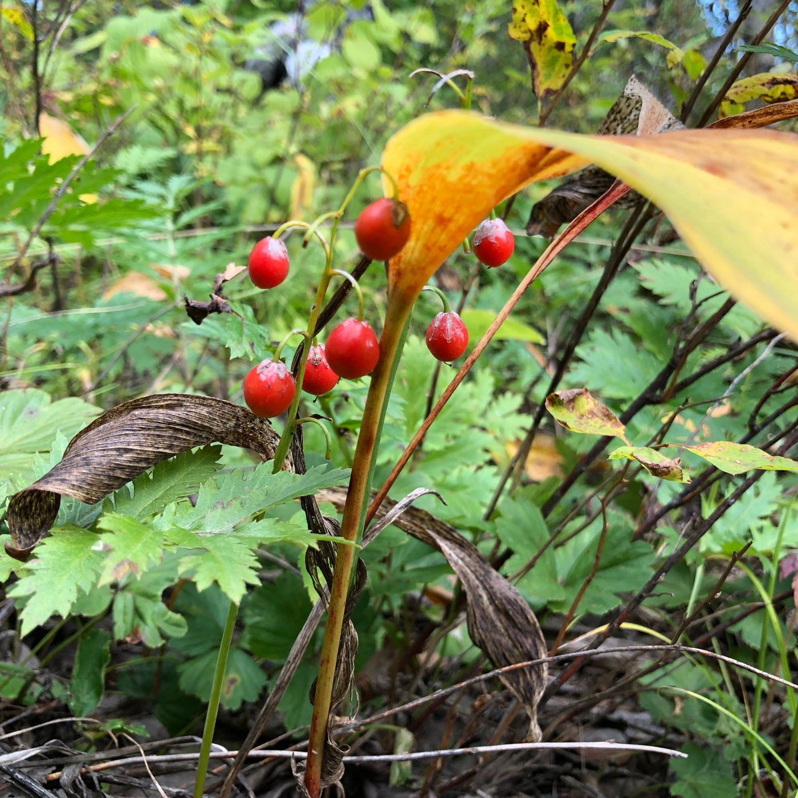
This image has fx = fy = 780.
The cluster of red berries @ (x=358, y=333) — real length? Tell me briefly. Roughly 4.8cm at its longest.
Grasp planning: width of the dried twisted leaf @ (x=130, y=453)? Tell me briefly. About 1.2cm across.
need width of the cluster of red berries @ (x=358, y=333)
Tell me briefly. Approximately 3.3cm.
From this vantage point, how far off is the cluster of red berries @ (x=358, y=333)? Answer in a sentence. It's about 11.2cm away.
